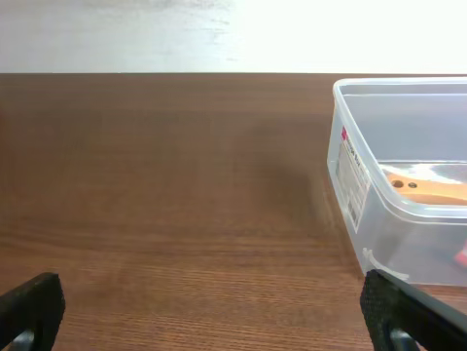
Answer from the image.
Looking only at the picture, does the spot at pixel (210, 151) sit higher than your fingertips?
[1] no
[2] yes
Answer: [2]
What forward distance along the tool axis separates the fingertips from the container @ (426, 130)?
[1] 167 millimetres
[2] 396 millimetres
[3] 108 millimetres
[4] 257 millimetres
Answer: [4]
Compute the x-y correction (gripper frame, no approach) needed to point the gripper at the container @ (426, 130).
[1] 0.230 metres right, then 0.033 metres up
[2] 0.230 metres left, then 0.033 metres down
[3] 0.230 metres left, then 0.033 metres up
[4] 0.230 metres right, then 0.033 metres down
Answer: [4]
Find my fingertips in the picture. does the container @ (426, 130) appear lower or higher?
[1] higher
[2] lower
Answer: [1]
